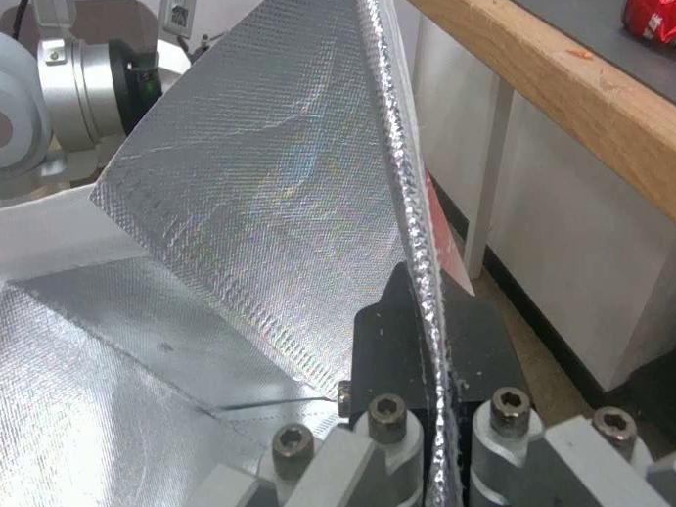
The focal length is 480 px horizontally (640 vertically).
What's the additional depth of the spot at pixel x=239, y=291 compared with the spot at pixel x=353, y=175? A rough figure will do. Answer in a sentence. I'd say 33 mm.
What distance separates the spot at pixel x=332, y=61 from the camera? A rough figure will do. Tell me briefly. Roughly 165 mm.
When you look at this photo, can you tell me which of the two, the spot at pixel x=261, y=32 or the spot at pixel x=278, y=310, is positioned farther away from the camera that took it? Answer in a sentence. It's the spot at pixel x=278, y=310.
What's the depth of the spot at pixel x=287, y=342 in this frame? A rough figure will do. Answer in a sentence. That's 209 mm.
What is the true 3D distance from the spot at pixel x=353, y=175 to the spot at pixel x=332, y=61? A rough figure will do. Tell me briefly. About 31 mm.
How far from the camera would you say the spot at pixel x=307, y=294 is? A rough figure will do. Tell me briefly. Estimated at 198 mm.
